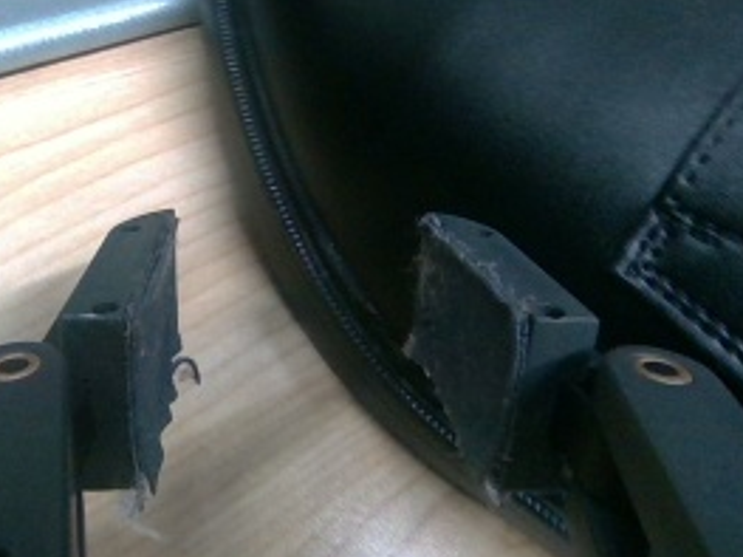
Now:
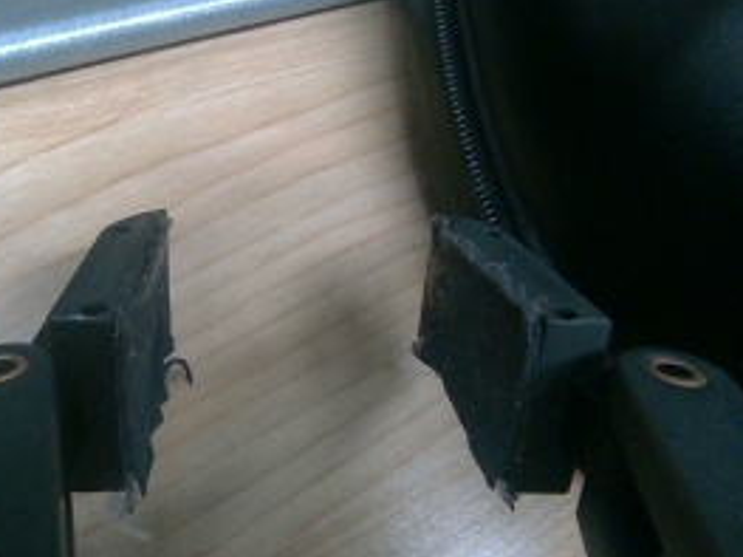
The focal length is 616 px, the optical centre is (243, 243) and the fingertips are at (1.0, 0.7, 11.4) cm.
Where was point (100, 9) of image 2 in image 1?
out of view
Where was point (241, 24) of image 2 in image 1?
[81, 49]
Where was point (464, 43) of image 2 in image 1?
[254, 77]
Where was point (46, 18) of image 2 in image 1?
out of view
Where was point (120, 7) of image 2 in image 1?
out of view
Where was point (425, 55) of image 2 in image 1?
[227, 81]
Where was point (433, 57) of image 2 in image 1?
[230, 88]
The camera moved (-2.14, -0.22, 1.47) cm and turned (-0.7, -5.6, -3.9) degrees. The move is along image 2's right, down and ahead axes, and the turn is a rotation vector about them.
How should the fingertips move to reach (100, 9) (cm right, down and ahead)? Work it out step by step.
Match in image 1: out of view, so can't triangulate
Depth by eye: about 13.5 cm
Right of the camera = (x - centre x) * depth / focal length = (100 - 243) * 13.5 / 616 = -3.1 cm
Down from the camera = (y - centre y) * depth / focal length = (9 - 243) * 13.5 / 616 = -5.1 cm
Offset = (right, down, depth) - fingertips = (-3.1, -5.1, 13.5) - (1.0, 0.7, 11.4) = (-4.1, -5.8, 2.1) cm
Between the fingers? no
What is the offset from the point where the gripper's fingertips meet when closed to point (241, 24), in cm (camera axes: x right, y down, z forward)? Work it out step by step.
Match in image 1: (81, 49)
Lens distortion: small
Corrected for the turn = (81, 49) rotated by (0.7, 5.6, 3.9) degrees = (157, 36)
Shift in x = 157 - 241 = -84 px
Pixels from centre = 157 - 243 = -86 px
Depth = (focal length * move right - pixels from centre * move ahead) / shift = (616 * (-2.14) - (-86) * 1.47) / (-84) = (-1318.24 - (-126.42)) / (-84) = -1191.82 / (-84) = 14.2 cm
Right of the camera = (x - centre x) * depth / focal length = (241 - 243) * 14.2 / 616 = 0.0 cm
Down from the camera = (y - centre y) * depth / focal length = (24 - 243) * 14.2 / 616 = -5.0 cm
Offset = (right, down, depth) - fingertips = (0.0, -5.0, 14.2) - (1.0, 0.7, 11.4) = (-1.0, -5.7, 2.8) cm
Between the fingers? no
